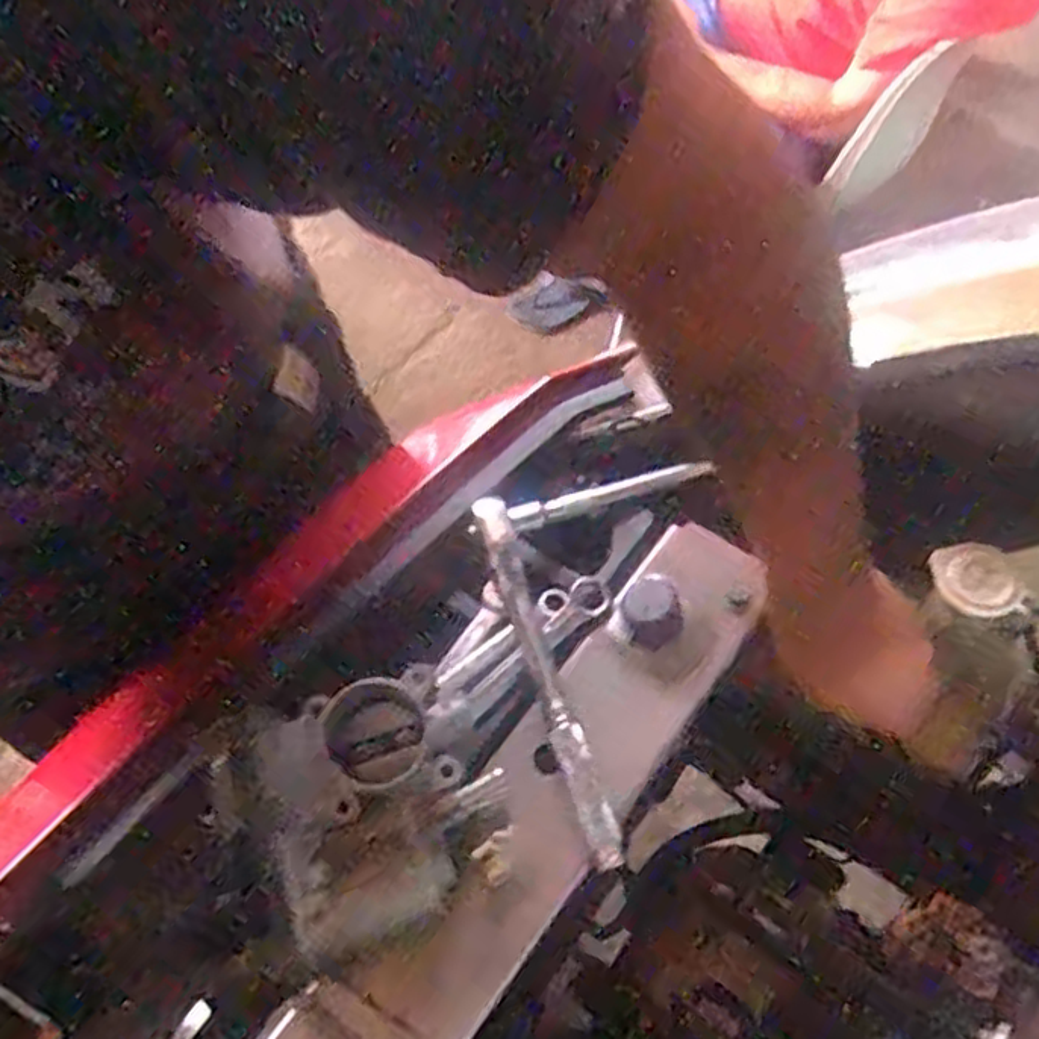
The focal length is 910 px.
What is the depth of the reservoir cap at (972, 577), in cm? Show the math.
Endpoints: (932, 585), (1025, 585)
Physical size ≈ 4.9 cm
Size in the image = 1025 - 932 = 93 px
Distance = focal length · physical size / size in the image = 910 · 4.9 / 93 = 47.9 cm
